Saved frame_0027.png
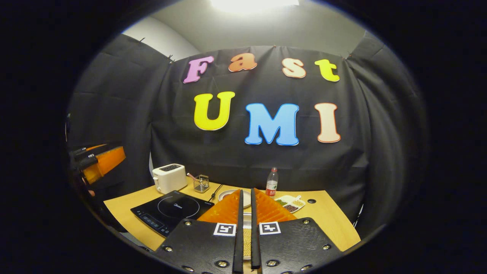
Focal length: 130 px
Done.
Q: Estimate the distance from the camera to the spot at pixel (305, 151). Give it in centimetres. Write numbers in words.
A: seventy-one centimetres
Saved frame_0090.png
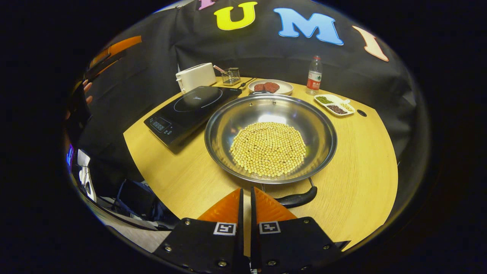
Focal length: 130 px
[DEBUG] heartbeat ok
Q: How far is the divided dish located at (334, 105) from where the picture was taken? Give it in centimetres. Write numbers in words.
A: thirty-eight centimetres
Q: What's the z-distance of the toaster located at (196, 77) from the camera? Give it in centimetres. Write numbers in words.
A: fifty-one centimetres
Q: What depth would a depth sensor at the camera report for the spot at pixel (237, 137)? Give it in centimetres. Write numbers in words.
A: twenty-nine centimetres
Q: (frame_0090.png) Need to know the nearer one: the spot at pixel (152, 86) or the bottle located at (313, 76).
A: the bottle located at (313, 76)
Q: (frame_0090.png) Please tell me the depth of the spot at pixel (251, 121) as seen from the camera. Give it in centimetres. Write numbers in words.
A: thirty-two centimetres
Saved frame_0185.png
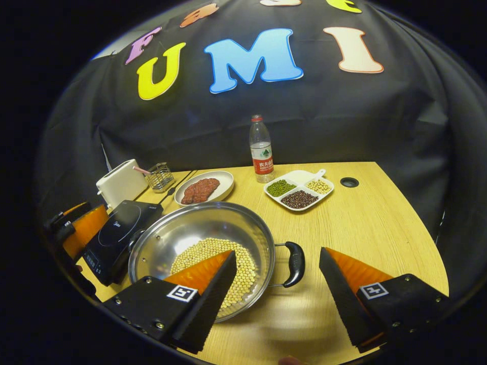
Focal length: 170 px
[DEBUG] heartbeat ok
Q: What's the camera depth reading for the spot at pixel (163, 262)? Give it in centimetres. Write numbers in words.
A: twenty-six centimetres
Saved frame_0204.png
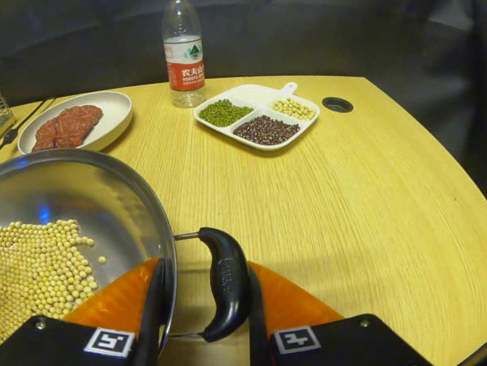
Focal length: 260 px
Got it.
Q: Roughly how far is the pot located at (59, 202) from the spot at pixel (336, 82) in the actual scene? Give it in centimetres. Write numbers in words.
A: fifty-three centimetres
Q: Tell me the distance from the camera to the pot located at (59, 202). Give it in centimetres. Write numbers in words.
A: twenty centimetres
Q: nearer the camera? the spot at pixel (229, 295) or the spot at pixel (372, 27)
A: the spot at pixel (229, 295)
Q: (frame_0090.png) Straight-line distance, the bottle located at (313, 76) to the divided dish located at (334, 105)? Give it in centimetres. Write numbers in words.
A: seventeen centimetres
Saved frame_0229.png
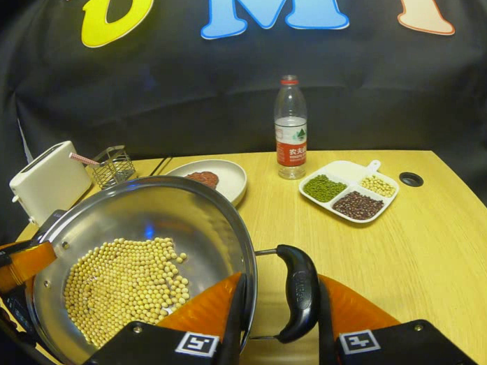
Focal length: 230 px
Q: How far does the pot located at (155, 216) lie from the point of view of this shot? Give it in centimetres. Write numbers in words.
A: twenty-four centimetres
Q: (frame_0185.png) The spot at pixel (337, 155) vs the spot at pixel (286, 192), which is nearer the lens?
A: the spot at pixel (286, 192)
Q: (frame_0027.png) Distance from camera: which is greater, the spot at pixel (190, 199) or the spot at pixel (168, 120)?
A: the spot at pixel (168, 120)
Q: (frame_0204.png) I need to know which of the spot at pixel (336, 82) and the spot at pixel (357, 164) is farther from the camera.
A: the spot at pixel (336, 82)
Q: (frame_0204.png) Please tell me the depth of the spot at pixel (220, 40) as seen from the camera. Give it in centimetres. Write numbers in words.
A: forty-four centimetres
